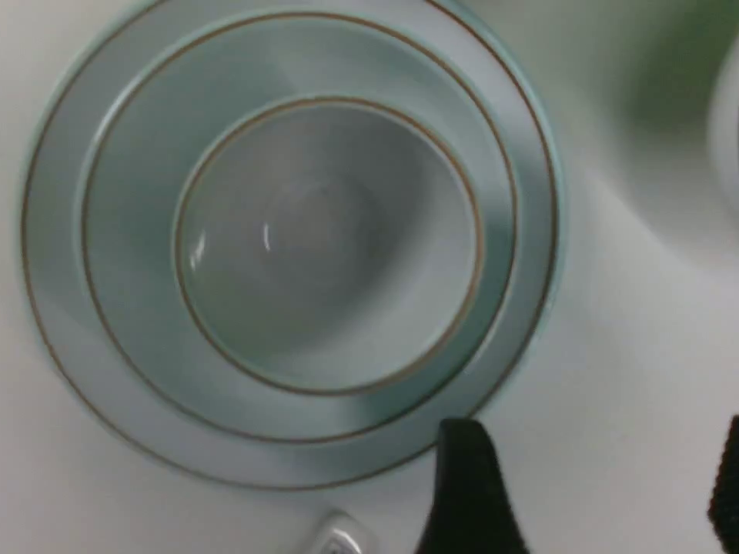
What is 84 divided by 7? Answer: 84 divided by 7 is 12.
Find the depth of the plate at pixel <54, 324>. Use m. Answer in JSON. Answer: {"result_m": 0.246}
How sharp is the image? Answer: The image is somewhat soft and blurry, especially near the bottom.
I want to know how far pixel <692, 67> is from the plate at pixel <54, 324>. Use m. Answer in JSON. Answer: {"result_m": 0.249}
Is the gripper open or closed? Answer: It looks open
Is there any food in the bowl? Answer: No, the bowl is empty.
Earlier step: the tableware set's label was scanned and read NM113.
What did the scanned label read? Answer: NM113
